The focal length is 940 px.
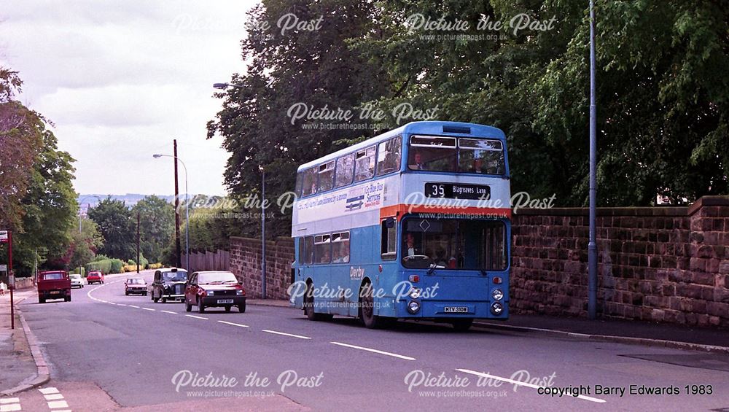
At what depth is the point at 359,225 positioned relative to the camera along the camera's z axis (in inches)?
914

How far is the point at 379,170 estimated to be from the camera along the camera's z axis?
2200 centimetres

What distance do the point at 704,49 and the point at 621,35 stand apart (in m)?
1.86

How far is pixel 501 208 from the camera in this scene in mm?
20781

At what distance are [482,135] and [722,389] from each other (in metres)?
11.1

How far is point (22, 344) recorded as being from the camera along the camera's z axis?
65.2 feet

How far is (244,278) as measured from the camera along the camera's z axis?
5603 centimetres

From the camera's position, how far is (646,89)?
2473 cm

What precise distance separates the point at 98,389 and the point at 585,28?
15.9m

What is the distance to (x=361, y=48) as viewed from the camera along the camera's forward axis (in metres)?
34.4

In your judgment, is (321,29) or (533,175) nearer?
(533,175)

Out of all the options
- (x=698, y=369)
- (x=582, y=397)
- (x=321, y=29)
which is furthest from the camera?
(x=321, y=29)

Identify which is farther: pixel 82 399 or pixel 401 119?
pixel 401 119

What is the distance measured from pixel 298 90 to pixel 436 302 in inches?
1050

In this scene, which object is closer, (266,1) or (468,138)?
(468,138)

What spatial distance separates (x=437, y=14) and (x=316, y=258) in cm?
979

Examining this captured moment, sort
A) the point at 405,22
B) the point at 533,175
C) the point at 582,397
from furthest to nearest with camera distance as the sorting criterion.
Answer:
the point at 405,22
the point at 533,175
the point at 582,397

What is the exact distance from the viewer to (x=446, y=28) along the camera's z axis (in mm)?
31484

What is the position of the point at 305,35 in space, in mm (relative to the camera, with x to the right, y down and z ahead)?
(-2890, -8297, 45875)

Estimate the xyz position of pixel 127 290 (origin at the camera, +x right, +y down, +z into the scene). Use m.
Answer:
(-19.45, 6.93, 77.31)

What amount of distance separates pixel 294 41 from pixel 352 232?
25000mm

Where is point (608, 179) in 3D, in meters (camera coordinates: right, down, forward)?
(6.58, -0.73, 25.45)

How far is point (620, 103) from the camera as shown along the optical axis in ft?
83.7
